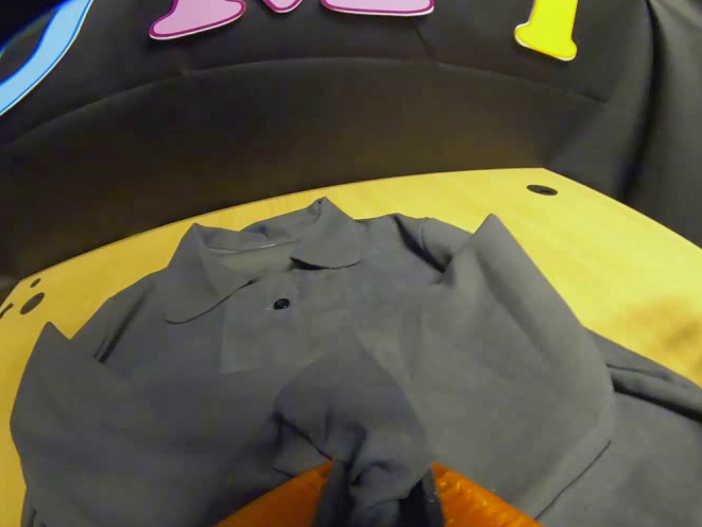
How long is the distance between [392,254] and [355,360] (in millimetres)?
147

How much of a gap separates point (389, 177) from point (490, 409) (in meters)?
0.46

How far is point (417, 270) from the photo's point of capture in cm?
29.0

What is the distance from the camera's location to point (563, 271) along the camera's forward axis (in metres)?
0.27

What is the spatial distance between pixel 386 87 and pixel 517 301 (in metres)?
0.39

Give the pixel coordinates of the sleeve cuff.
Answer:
(346, 425)

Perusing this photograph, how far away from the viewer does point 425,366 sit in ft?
0.64

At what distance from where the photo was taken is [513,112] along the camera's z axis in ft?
1.61

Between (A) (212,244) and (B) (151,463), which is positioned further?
(A) (212,244)

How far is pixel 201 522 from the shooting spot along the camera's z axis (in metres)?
0.11

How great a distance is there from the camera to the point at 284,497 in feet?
0.29

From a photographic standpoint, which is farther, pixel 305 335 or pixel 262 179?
pixel 262 179

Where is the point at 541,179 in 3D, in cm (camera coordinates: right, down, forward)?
(33.2, -18.7, 52.9)

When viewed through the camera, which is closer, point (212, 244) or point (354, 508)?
point (354, 508)

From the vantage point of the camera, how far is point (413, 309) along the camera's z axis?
238 mm

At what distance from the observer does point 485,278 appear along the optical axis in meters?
0.23

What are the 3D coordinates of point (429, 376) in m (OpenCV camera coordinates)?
(0.046, 0.075, 0.186)

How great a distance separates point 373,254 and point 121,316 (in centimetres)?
25.9
